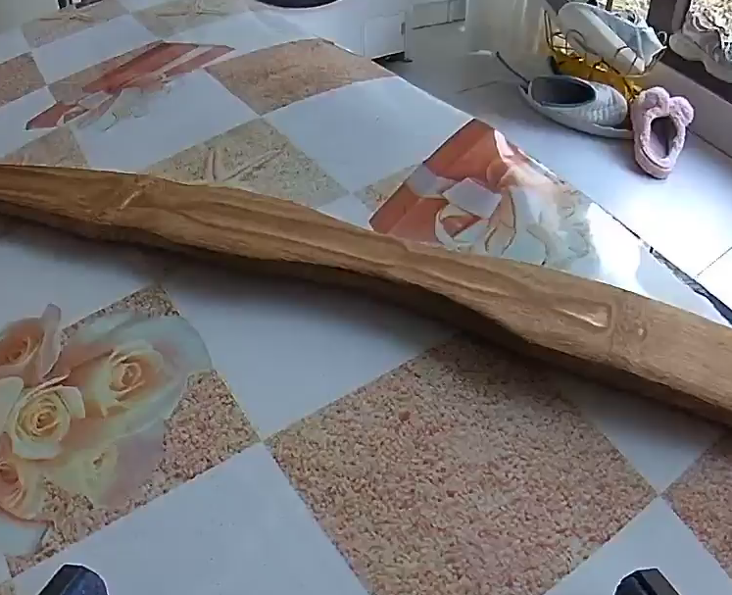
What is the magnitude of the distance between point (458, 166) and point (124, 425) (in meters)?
0.156

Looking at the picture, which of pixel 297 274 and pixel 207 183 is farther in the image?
pixel 207 183

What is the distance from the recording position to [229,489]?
0.143 metres

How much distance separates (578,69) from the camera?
1.362m

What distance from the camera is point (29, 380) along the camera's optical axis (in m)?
0.167

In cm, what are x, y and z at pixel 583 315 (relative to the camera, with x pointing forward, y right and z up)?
(17.1, 6.4, -0.4)

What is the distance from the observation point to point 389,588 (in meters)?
0.126

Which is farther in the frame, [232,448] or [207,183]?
[207,183]

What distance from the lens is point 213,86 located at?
0.289 metres

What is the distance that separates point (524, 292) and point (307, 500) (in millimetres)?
88

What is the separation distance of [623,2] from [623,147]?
39.0 cm

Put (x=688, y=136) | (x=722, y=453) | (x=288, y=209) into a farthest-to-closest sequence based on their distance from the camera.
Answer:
(x=688, y=136)
(x=288, y=209)
(x=722, y=453)

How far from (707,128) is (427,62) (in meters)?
0.762

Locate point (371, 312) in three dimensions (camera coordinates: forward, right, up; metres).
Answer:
(0.184, 0.002, -0.004)

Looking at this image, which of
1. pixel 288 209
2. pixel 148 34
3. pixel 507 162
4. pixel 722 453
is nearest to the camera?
pixel 722 453

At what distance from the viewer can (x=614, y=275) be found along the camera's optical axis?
0.192 metres

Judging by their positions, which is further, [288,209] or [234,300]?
[288,209]

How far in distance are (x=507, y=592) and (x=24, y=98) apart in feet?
1.141

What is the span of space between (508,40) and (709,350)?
5.108 feet

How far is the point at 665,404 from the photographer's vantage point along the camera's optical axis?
160mm

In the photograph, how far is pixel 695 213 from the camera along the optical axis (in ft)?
3.771

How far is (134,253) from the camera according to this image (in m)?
0.206

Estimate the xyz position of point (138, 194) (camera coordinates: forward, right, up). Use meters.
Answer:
(0.216, -0.085, 0.041)
